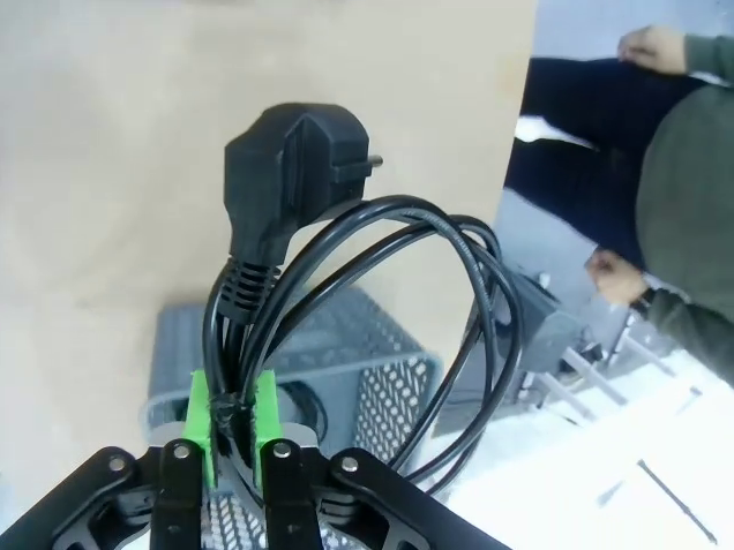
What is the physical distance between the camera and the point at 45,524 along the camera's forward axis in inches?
2.46

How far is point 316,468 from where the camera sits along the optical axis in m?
0.101

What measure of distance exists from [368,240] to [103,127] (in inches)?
9.95

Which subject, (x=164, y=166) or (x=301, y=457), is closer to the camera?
(x=301, y=457)

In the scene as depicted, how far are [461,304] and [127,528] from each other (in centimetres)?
33.3

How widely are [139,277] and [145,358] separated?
0.297 ft

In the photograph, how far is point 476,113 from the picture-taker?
1.009 feet

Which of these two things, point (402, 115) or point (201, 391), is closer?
point (201, 391)

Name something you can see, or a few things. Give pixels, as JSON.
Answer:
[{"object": "grey basket", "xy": [377, 381]}, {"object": "black coiled cable", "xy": [237, 293]}]

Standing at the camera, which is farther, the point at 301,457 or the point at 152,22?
the point at 152,22

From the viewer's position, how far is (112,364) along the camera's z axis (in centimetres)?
38.5

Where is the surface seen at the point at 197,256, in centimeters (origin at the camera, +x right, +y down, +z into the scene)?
(-14.7, -1.7, 34.6)

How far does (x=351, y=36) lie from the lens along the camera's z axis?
28.2 cm

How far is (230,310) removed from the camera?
0.435ft

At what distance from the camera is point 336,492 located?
0.094 m

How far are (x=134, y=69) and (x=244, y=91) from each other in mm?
101

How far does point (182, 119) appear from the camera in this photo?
0.986 ft

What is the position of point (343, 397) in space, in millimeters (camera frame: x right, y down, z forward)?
(-25, 131, 437)
